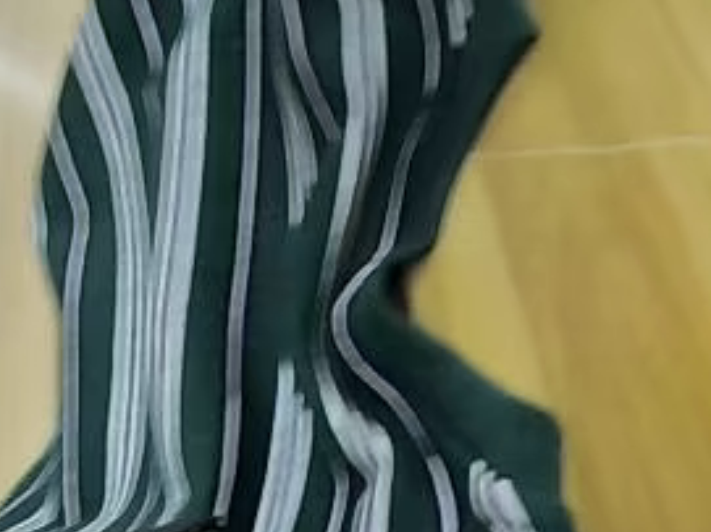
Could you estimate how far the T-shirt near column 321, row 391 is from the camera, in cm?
17.9
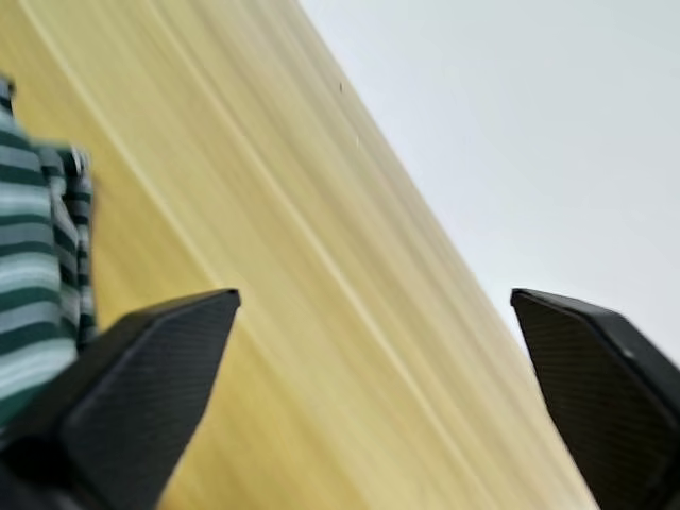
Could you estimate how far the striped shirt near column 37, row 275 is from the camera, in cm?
15.5
